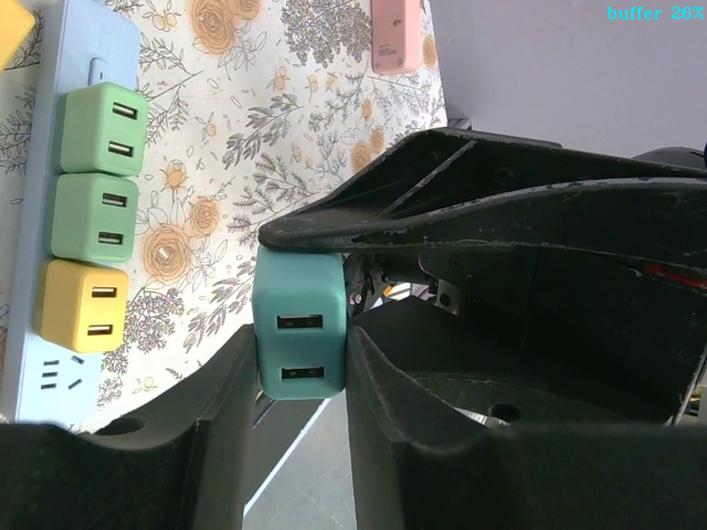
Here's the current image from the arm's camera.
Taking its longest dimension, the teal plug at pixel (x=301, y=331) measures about 42 mm.
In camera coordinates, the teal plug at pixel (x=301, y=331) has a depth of 129 mm.
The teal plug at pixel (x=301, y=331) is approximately 25 mm in width.
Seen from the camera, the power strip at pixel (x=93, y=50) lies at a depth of 251 mm.
